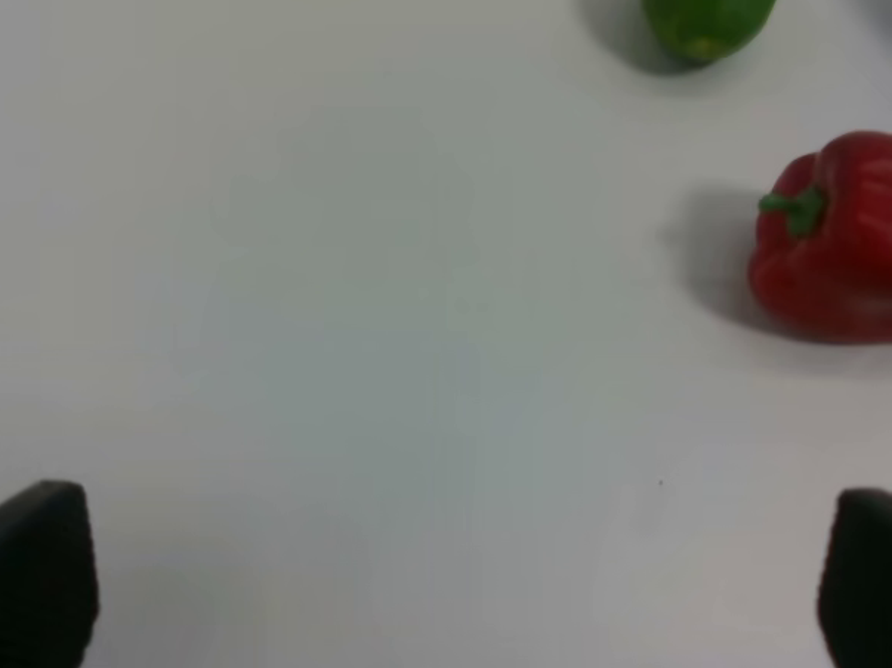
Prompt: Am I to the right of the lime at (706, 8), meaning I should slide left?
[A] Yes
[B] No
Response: B

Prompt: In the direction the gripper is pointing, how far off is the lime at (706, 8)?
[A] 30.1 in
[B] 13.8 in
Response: B

